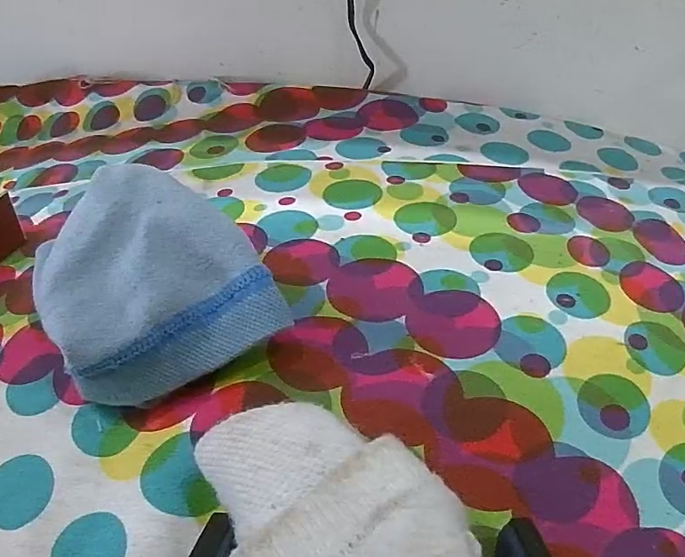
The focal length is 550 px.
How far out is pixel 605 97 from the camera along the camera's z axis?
11.11 inches

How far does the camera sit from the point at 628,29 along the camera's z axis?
25.4 cm

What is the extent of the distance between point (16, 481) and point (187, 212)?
0.303 feet

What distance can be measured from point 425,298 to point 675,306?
95 mm

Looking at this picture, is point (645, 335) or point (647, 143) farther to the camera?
point (647, 143)

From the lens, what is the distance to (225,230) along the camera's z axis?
15.7 cm

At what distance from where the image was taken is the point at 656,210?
22.4 centimetres

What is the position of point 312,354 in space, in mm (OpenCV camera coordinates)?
(-9, 22, 160)

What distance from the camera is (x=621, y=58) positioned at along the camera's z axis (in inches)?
10.45

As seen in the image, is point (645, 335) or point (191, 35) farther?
point (191, 35)

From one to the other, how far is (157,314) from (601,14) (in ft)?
0.890

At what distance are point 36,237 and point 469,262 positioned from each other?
18.3cm

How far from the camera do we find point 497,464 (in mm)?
129

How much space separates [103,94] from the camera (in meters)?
0.310

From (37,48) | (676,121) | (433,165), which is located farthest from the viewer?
(37,48)

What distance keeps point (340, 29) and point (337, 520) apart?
27.5cm

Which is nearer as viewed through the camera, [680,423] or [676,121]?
[680,423]

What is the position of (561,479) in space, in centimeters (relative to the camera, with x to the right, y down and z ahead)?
(5.6, 5.0, 12.5)

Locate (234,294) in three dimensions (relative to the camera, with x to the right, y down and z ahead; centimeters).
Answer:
(-2.9, 0.4, 14.7)

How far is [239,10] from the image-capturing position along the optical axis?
288 mm

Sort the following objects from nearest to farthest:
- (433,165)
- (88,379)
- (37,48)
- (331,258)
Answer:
1. (88,379)
2. (331,258)
3. (433,165)
4. (37,48)

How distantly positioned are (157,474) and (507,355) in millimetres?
106

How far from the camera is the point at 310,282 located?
0.184 m
